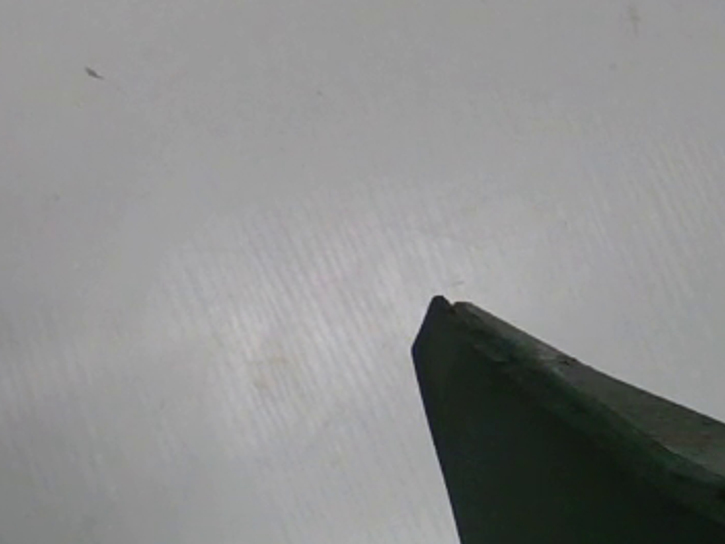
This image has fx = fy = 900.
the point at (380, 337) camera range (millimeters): 350
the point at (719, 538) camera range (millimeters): 78
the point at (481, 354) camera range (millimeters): 129
